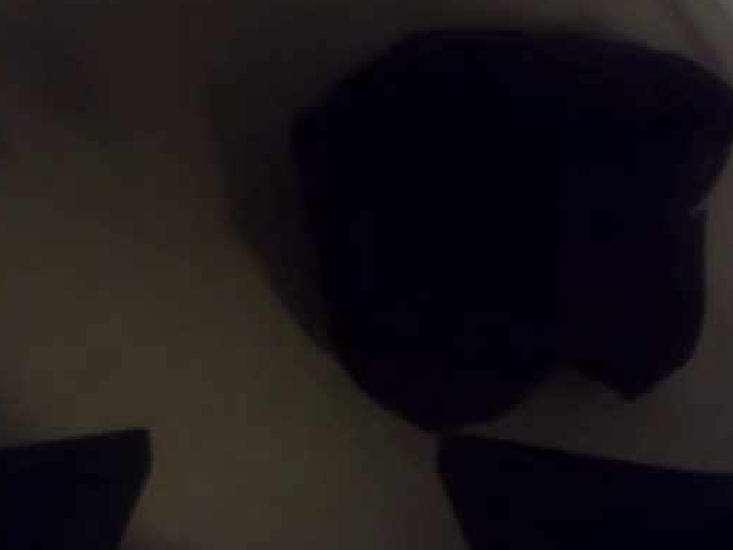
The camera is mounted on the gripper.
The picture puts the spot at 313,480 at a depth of 24.9 cm.
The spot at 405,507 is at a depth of 25.8 cm.
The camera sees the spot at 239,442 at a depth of 24.3 cm.
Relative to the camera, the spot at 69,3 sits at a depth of 27.6 cm.
